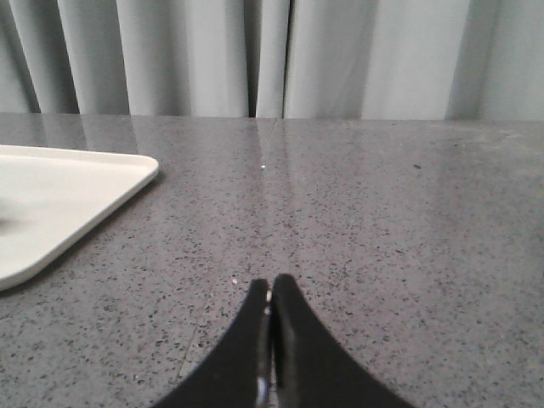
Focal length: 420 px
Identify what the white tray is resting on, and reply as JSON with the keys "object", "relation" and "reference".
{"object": "white tray", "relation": "on", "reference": "grey speckled surface"}
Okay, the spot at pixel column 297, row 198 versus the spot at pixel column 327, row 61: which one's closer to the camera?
spot at pixel column 297, row 198
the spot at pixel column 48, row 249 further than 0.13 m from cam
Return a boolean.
True
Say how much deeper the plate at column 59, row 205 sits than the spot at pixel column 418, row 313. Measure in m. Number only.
0.12
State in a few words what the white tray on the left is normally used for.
Holding or carrying items
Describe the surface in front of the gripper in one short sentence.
It is a flat, grey, speckled surface like a stone countertop.
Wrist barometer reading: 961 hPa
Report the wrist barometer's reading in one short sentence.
The wrist barometer reads 961 hPa.
